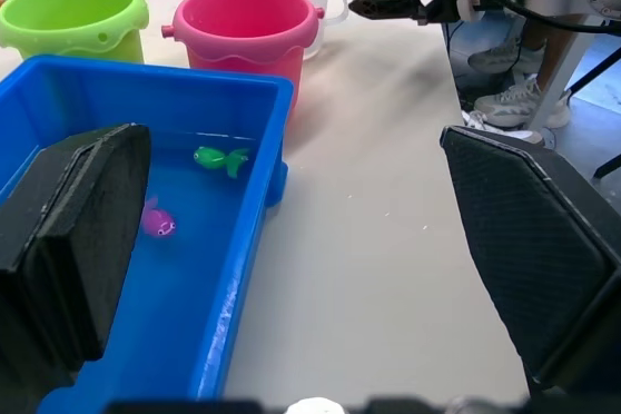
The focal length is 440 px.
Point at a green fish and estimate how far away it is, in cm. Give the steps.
Pixel: (208, 157)
Opposite edges: (197, 161), (242, 163)
Size in pixels = sqrt((242 - 197)**2 + (163 - 161)**2) = 45 px
True size ~ 3.4 cm
Depth = focal length * true size / size in pixels = 440 * 3.4 / 45 = 33.2 cm
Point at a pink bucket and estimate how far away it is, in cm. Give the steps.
Pixel: (249, 28)
Opposite edges: (181, 3), (303, 54)
Size in pixels = sqrt((303 - 181)**2 + (54 - 3)**2) = 132 px
True size ~ 10.9 cm
Depth = focal length * true size / size in pixels = 440 * 10.9 / 132 = 36.3 cm
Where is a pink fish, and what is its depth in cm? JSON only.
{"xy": [158, 224], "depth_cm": 28.0}
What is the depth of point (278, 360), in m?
0.228
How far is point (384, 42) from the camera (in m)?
0.500
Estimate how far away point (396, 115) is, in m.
0.402
